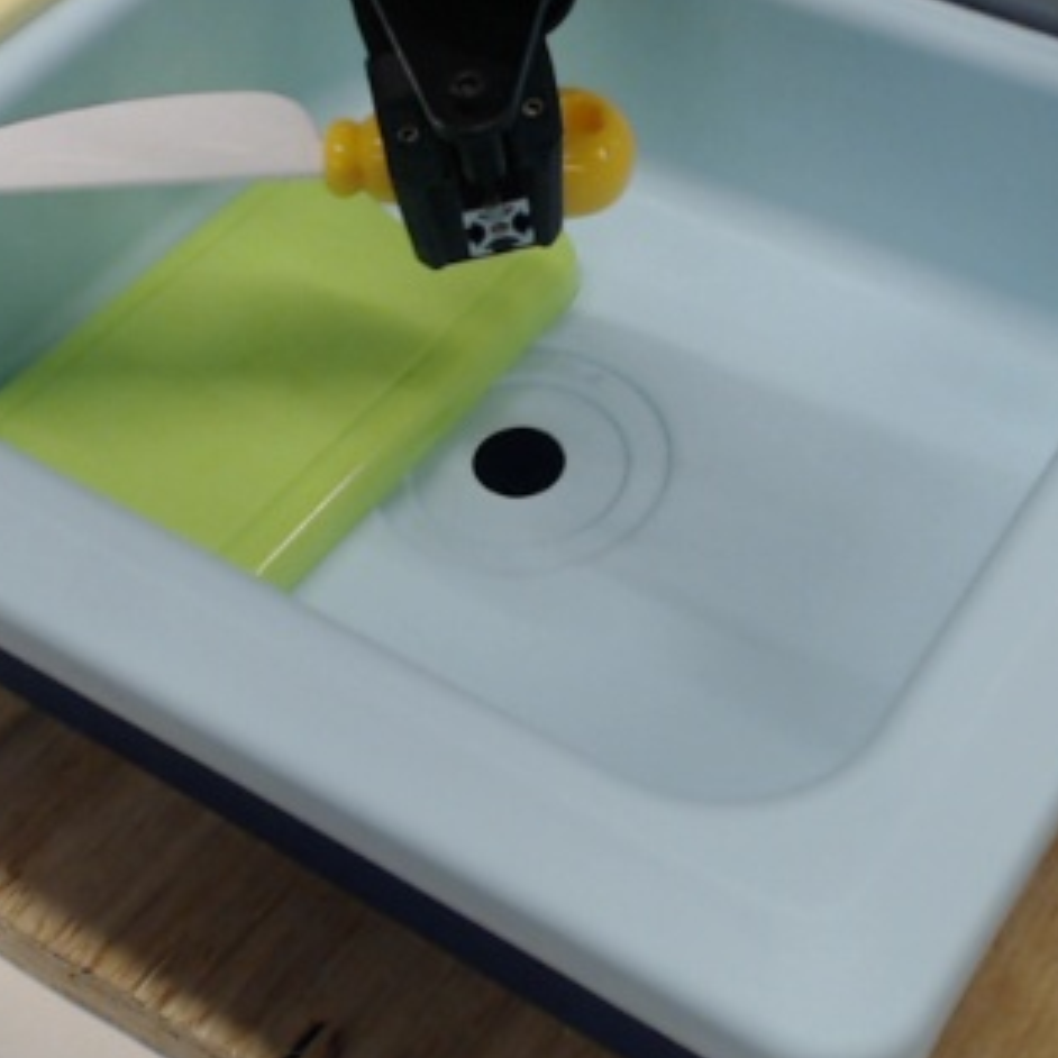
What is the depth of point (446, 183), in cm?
32.7
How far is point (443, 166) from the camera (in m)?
0.324
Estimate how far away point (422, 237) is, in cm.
34.1
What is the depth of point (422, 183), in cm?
32.6
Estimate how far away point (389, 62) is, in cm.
36.8
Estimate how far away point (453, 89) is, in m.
0.295
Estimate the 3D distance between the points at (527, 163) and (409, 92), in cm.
2.4
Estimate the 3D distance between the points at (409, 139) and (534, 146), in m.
0.021
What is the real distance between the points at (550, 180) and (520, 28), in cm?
3.8
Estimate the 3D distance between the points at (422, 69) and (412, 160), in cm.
2.6
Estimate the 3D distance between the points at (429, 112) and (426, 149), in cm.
0.8
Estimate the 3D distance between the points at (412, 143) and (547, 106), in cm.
2.2
